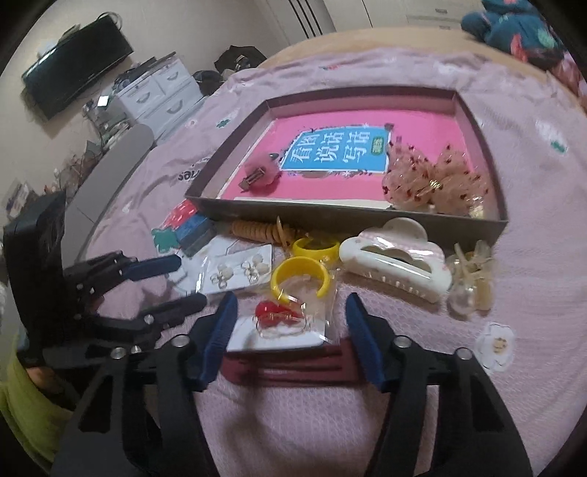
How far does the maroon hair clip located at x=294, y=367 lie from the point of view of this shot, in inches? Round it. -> 5 inches
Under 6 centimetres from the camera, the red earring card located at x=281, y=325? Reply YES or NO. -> NO
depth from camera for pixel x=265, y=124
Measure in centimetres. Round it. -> 33 centimetres
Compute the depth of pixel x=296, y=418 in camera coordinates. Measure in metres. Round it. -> 0.11 metres
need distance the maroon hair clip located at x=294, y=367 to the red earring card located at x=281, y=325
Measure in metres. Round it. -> 0.03 metres
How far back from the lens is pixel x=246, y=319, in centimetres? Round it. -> 16 centimetres
